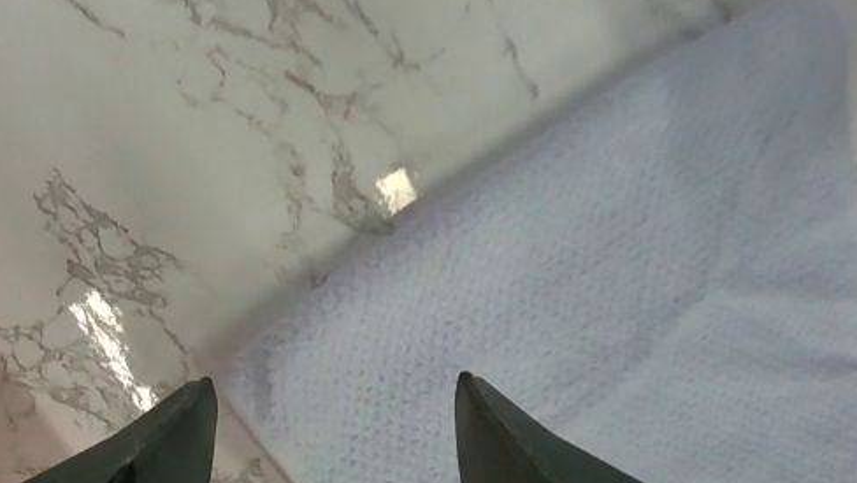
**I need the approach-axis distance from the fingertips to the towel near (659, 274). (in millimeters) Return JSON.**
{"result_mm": 94}

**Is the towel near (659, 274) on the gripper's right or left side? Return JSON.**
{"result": "right"}

